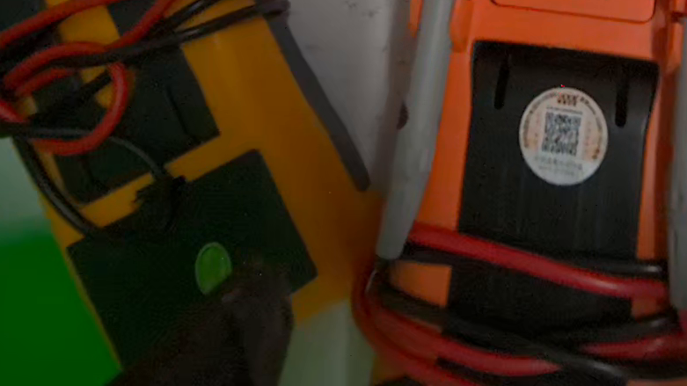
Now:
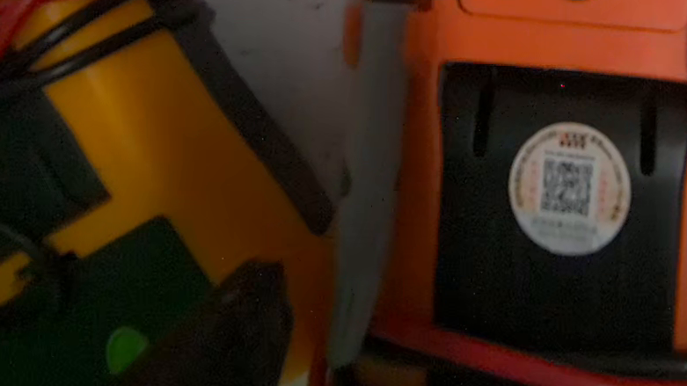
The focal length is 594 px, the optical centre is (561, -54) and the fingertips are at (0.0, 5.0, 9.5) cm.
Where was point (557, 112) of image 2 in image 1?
[556, 80]
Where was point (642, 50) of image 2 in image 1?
[619, 35]
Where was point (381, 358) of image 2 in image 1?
[416, 258]
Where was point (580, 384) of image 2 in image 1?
[565, 275]
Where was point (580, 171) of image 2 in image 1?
[572, 122]
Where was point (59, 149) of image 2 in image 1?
[185, 94]
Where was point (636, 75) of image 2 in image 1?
[614, 53]
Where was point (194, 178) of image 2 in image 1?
[280, 126]
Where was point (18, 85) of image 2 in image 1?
[166, 40]
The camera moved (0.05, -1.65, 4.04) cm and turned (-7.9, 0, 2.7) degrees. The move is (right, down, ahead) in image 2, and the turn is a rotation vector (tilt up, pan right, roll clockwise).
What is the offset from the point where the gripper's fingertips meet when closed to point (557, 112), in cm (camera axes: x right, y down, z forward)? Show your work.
Same point in image 1: (556, 80)
Lens distortion: small
Without the rotation = (556, 80) rotated by (7.9, 0, -2.7) degrees = (560, -4)
Shift in y = -4 - 112 = -116 px
Pixels from centre = -4 - (-54) = 50 px
Depth = (focal length * move down - pixels from centre * move ahead) / shift = (594 * (-1.65) - 50 * 4.04) / (-116) = (-980.1 - 202) / (-116) = -1182.1 / (-116) = 10.2 cm
Right of the camera: about -0.1 cm
Down from the camera: about 2.7 cm
From the fingertips = (right, down, depth) - fingertips = (-0.1, 2.7, 10.2) - (0.0, 5.0, 9.5) = (-0.1, -2.3, 0.7) cm
Between the fingers? no
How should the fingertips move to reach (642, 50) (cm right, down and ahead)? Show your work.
Same point in image 1: (619, 35)
Lens distortion: small
Without the rotation = (619, 35) rotated by (7.9, 0, -2.7) degrees = (621, -50)
Shift in y = -50 - 50 = -100 px
Pixels from centre = -50 - (-54) = 4 px
Depth = (focal length * move down - pixels from centre * move ahead) / shift = (594 * (-1.65) - 4 * 4.04) / (-100) = (-980.1 - 16.16) / (-100) = -996.26 / (-100) = 10.0 cm
Right of the camera: about 1.4 cm
Down from the camera: about 1.6 cm
From the fingertips = (right, down, depth) - fingertips = (1.4, 1.6, 10.0) - (0.0, 5.0, 9.5) = (1.4, -3.4, 0.5) cm
Between the fingers? no
